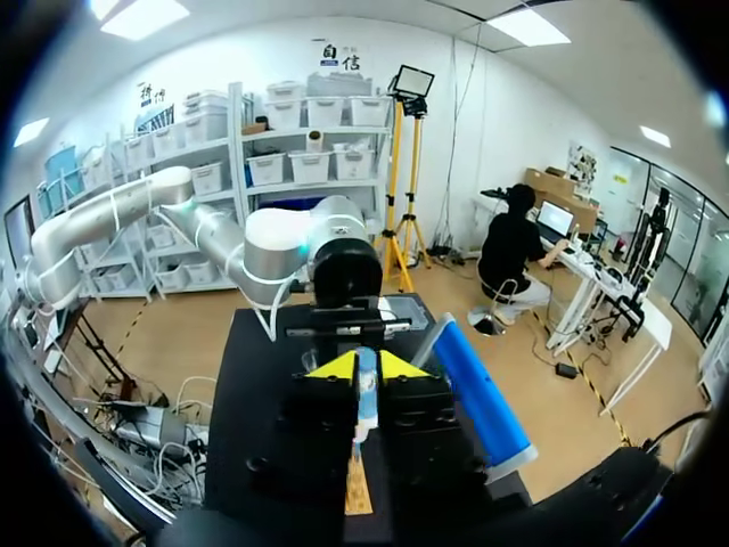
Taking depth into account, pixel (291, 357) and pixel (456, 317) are 1.60 m apart.
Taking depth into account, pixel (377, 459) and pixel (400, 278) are 2.00 m apart.
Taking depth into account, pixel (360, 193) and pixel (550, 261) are 1.84 m apart.
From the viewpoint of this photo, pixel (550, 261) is 1.33 m away.
